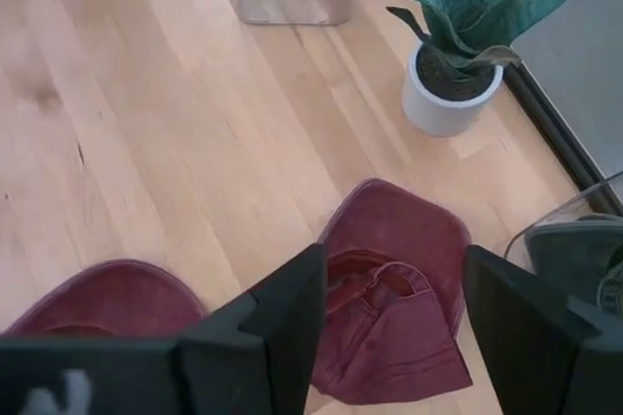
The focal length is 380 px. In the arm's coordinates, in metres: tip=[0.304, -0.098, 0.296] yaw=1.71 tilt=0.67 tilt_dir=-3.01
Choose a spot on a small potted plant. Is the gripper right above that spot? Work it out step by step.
Small potted plant: at (443, 108)
Where the gripper would land: (369, 308)
Error right in the image ≈ 0.073 m
Error up in the image ≈ 0.190 m
Image right, in the arm's axes = (cos(yaw), sin(yaw)) = (cos(1.71), sin(1.71)) = (-0.139, 0.990)
Image up, in the arm's axes = (-sin(yaw), cos(yaw)) = (-0.990, -0.139)
Move = error right × image right + error up × image up = 0.073 × (-0.139, 0.990) + 0.190 × (-0.990, -0.139) = (-0.198, 0.046) m
New position = tip + move = (0.304, -0.098) + (-0.198, 0.046) = (0.106, -0.052) m
Distance to move = √((-0.198)² + 0.046²) = 0.203 m
Lined up (within 0.02 m)? 0.203 ≥ 0.02, so no
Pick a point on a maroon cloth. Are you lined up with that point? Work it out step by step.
Maroon cloth: at (122, 299)
Where the gripper would land: (369, 308)
Error right in the image ≈ -0.248 m
Error up in the image ≈ 0.005 m
Image right, in the arm's axes = (cos(yaw), sin(yaw)) = (cos(1.71), sin(1.71)) = (-0.139, 0.990)
Image up, in the arm's axes = (-sin(yaw), cos(yaw)) = (-0.990, -0.139)
Move = error right × image right + error up × image up = -0.248 × (-0.139, 0.990) + 0.005 × (-0.990, -0.139) = (0.030, -0.246) m
New position = tip + move = (0.304, -0.098) + (0.030, -0.246) = (0.334, -0.344) m
Distance to move = √(0.030² + (-0.246)²) = 0.248 m
Lined up (within 0.02 m)? 0.248 ≥ 0.02, so no
